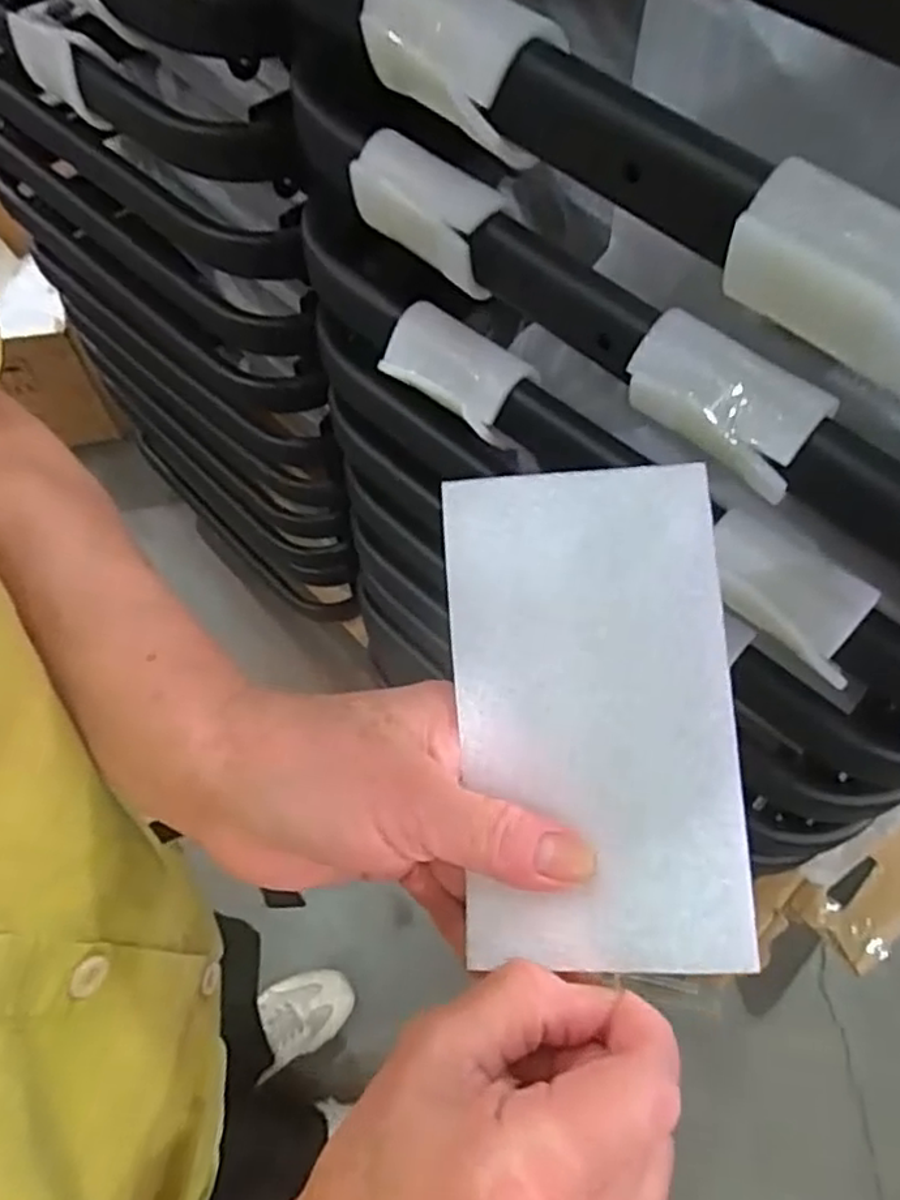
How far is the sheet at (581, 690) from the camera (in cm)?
23.1
